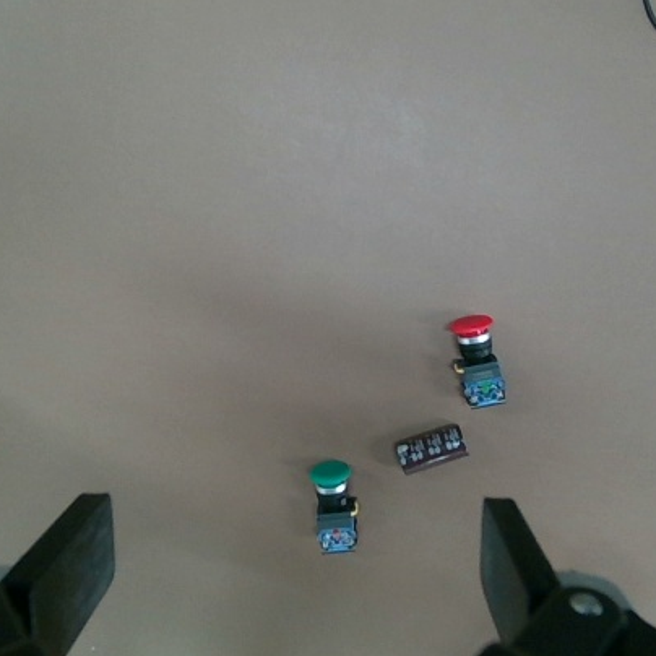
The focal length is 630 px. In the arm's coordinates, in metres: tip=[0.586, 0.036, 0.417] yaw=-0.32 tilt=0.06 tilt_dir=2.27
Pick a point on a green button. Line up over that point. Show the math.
Green button: at (328, 473)
Where the gripper would land: (353, 311)
Gap right in the image: about -0.025 m
Gap up in the image: about -0.147 m
Image right, in the arm's axes = (cos(yaw), sin(yaw)) = (cos(-0.32), sin(-0.32)) = (0.949, -0.315)
Image up, in the arm's axes = (-sin(yaw), cos(yaw)) = (0.315, 0.949)
Move = gap right * image right + gap up * image up = -0.025 * (0.949, -0.315) + (-0.147) * (0.315, 0.949) = (-0.070, -0.132) m
New position = tip + move = (0.586, 0.036) + (-0.070, -0.132) = (0.516, -0.096) m
Distance to move = sqrt((-0.070)^2 + (-0.132)^2) = 0.149 m
Already lined up (within 0.02 m)? 0.149 >= 0.02, so no
